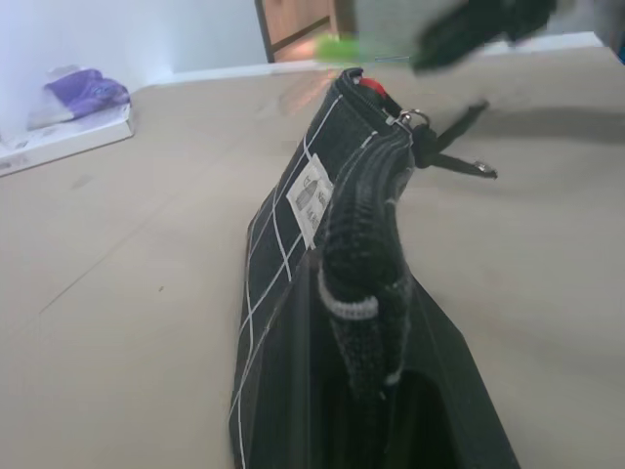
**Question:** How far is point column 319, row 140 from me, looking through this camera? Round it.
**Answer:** about 0.16 m

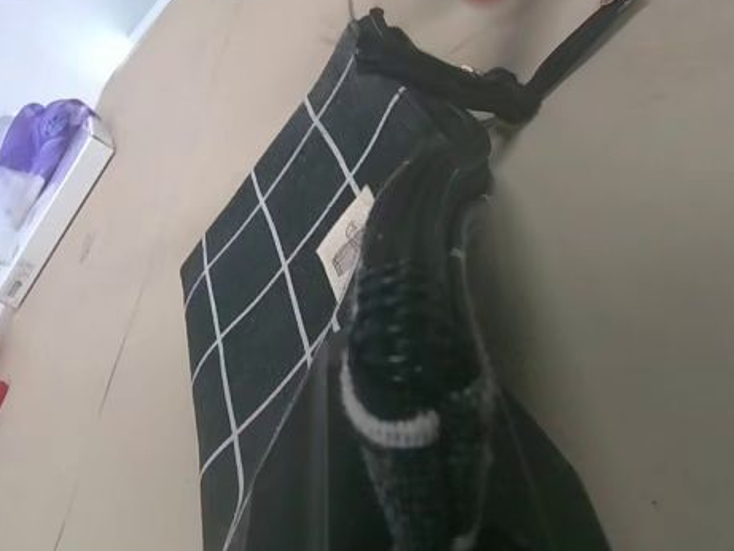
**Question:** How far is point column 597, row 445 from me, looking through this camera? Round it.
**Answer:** about 0.10 m

